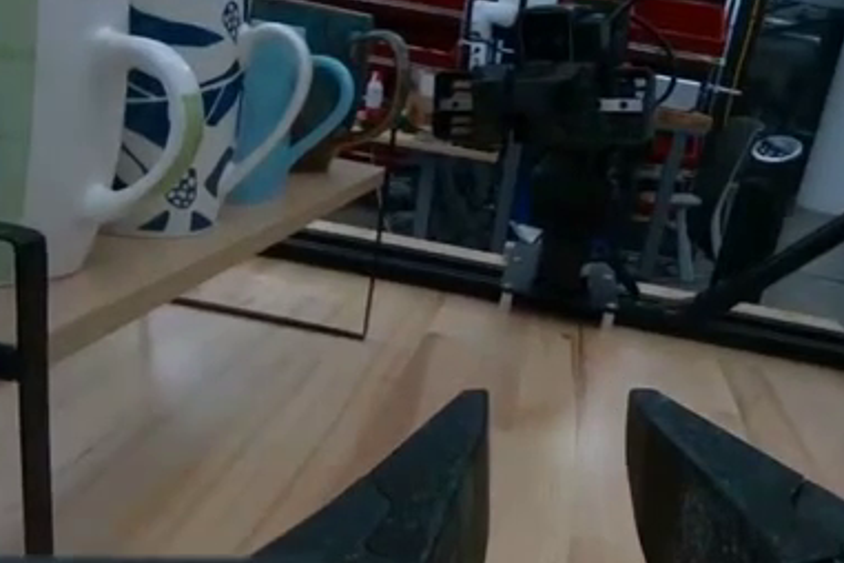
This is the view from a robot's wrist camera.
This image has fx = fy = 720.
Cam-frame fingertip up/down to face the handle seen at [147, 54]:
up
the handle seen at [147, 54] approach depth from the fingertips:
0.154 m
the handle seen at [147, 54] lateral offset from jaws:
left 0.129 m
